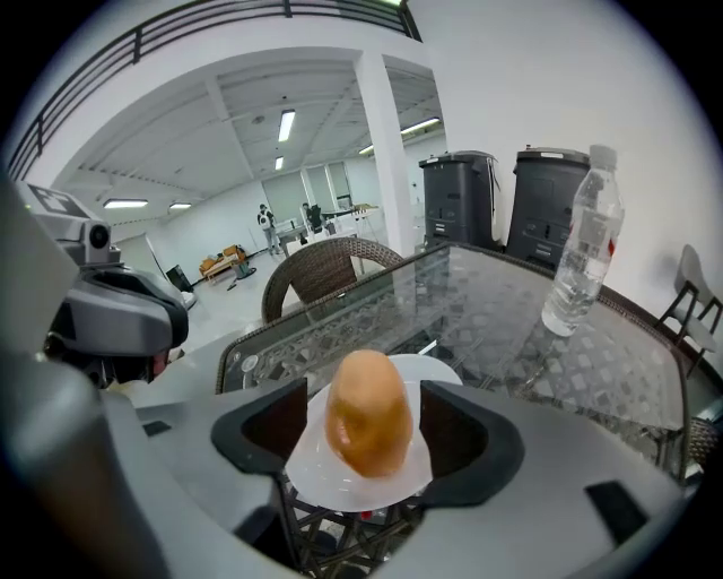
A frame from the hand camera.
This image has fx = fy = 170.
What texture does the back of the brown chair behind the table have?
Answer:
It has a woven, wicker-like texture.
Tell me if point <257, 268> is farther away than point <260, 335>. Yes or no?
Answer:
yes
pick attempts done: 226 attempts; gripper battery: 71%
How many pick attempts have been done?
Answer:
226 pick attempts have been done.
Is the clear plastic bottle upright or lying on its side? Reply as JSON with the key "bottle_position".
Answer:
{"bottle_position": "upright"}
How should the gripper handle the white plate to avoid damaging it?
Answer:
Grip the rim gently, keep it level
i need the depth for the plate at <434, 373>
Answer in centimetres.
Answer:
15.5
